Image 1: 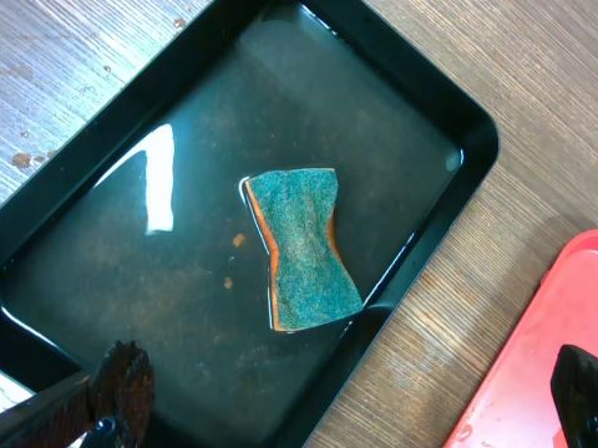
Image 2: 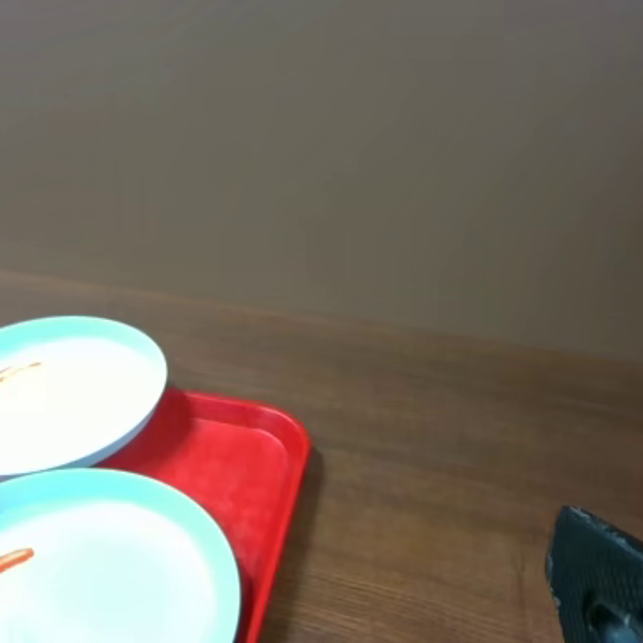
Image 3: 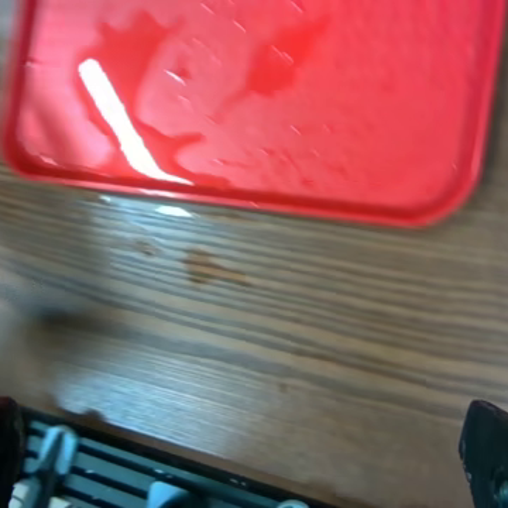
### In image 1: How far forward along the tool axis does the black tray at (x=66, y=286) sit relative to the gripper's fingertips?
about 110 mm

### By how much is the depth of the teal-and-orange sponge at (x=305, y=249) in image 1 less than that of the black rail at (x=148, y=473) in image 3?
147 mm

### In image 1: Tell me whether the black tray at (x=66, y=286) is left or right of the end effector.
left

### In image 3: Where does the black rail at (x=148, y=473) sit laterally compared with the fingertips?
left 77 mm

